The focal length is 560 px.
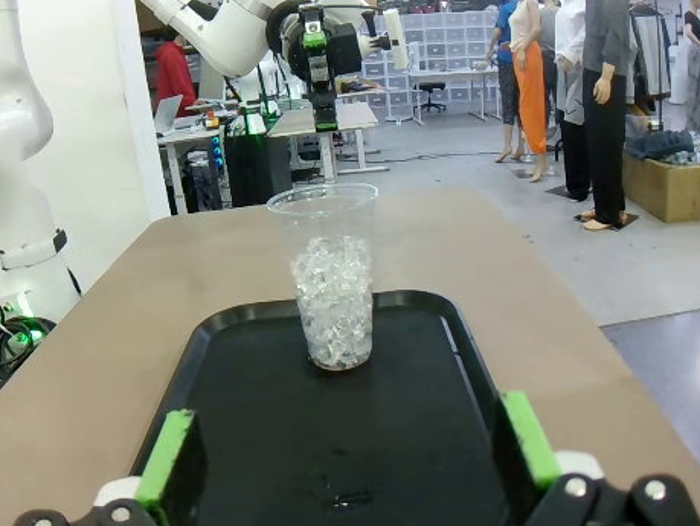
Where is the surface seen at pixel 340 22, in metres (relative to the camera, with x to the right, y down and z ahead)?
(-0.007, -0.294, 0.638)

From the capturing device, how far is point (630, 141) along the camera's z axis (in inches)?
130.10

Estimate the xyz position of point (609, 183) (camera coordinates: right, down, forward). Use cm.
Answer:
(154.3, -45.1, 303.6)

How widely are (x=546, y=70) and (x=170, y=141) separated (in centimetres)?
298.9

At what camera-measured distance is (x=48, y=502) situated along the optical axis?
323mm

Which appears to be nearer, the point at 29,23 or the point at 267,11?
the point at 267,11

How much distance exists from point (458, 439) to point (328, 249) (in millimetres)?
169

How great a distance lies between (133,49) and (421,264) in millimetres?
1562

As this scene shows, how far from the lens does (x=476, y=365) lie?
42.7 centimetres

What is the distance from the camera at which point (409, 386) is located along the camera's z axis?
1.404 feet

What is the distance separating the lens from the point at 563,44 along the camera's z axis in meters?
3.322

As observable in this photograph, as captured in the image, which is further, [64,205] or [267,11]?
[64,205]

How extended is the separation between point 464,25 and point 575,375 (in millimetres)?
5801

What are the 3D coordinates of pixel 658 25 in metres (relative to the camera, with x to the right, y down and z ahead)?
(2.394, -1.759, 3.523)

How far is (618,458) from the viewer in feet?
1.055

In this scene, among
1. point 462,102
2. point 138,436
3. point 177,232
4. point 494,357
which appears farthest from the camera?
point 462,102

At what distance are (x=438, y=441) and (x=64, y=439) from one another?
0.953 feet

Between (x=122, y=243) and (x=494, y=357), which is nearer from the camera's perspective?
(x=494, y=357)

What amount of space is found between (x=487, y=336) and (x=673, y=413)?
1.491 m

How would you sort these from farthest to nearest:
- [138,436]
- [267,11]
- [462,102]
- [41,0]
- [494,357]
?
[462,102] → [41,0] → [267,11] → [494,357] → [138,436]

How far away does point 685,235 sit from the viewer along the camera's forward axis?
111.88 inches

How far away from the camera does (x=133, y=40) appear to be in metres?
1.752

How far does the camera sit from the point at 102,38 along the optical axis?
160.0 centimetres
